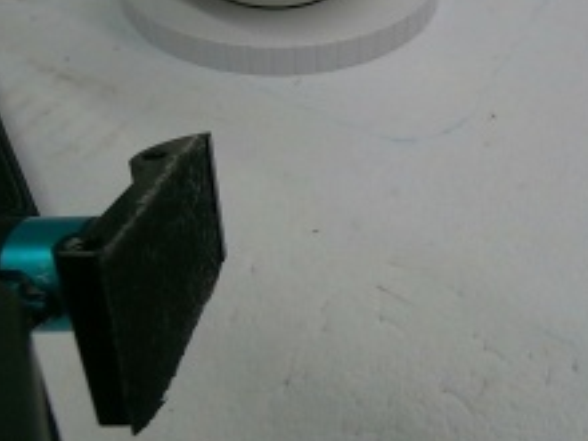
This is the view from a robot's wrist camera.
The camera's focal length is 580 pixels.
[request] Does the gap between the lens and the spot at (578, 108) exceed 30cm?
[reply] no
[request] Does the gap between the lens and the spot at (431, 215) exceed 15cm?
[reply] yes
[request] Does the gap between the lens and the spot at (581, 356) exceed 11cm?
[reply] yes
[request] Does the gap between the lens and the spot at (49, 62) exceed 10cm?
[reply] yes
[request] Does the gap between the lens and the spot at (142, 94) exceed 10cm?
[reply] yes
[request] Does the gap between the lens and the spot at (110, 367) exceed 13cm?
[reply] no
